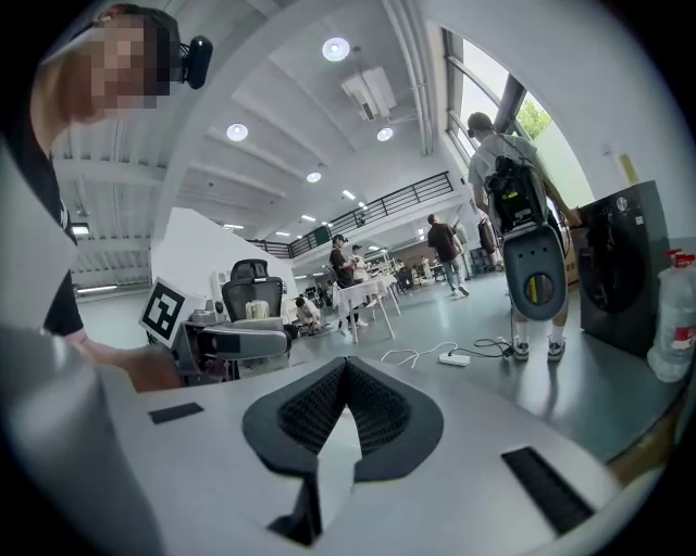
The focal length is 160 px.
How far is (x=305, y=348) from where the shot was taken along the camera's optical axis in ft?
8.05

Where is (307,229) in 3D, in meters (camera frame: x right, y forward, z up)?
(-1.975, 7.882, 2.337)

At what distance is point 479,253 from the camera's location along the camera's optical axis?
4.12 metres

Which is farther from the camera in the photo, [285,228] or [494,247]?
[285,228]

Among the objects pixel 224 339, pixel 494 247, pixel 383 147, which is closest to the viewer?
pixel 224 339

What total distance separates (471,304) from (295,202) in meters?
7.93

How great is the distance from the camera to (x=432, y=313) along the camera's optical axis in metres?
2.42

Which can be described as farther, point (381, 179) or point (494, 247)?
point (381, 179)

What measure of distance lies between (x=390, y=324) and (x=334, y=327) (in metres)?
1.35

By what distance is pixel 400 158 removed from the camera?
210.78 inches

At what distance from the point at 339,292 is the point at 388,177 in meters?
5.77

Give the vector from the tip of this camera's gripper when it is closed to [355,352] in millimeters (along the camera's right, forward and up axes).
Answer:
(106, 1730, -853)

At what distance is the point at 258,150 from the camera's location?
4429mm

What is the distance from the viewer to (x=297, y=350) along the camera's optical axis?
2.45 m

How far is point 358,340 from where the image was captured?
2202mm

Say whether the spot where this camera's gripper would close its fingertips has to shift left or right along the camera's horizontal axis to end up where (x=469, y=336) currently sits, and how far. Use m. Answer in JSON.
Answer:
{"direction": "right", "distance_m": 1.192}

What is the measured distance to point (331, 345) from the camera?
7.442 ft

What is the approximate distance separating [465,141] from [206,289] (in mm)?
7374

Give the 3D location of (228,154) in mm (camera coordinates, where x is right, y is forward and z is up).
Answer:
(-4003, 4064, 4144)

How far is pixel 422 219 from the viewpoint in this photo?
5.88 metres

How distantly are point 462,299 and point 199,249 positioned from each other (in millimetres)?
5523

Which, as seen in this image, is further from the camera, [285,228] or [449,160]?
[285,228]

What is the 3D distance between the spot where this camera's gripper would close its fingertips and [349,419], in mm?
383

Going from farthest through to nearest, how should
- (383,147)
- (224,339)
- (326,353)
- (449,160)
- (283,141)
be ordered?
(383,147), (283,141), (449,160), (326,353), (224,339)

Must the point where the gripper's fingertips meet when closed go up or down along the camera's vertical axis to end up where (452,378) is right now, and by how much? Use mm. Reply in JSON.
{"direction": "down", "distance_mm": 634}

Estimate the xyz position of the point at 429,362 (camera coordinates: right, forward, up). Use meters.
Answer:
(0.678, 1.175, -0.709)

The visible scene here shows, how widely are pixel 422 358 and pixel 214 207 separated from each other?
29.305ft
